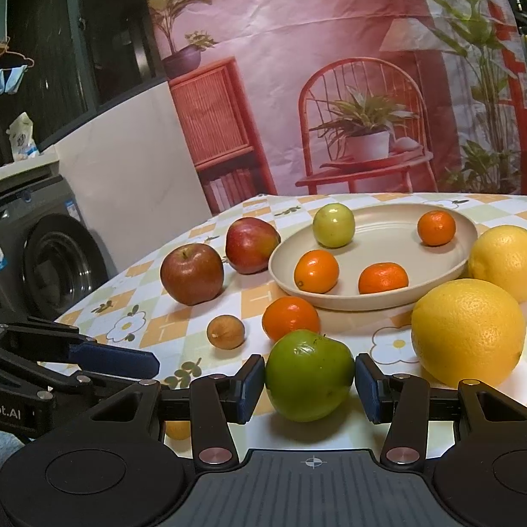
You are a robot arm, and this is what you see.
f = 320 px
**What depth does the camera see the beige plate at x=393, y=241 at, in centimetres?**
About 32.6 centimetres

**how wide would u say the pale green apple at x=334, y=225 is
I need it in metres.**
About 0.046 metres

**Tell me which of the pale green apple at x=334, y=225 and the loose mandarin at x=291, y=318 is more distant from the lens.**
The pale green apple

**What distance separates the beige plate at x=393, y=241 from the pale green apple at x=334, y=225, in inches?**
About 2.5 inches

